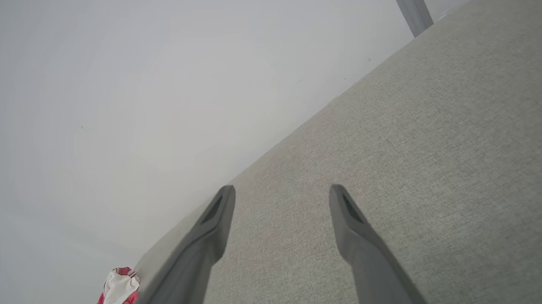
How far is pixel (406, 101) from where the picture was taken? 10.6 inches
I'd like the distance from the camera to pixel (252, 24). 19.6 inches
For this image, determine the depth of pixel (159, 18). 19.4 inches
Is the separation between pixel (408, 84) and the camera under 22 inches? Yes
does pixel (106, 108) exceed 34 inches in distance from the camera No
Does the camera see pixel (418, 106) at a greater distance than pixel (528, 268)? Yes
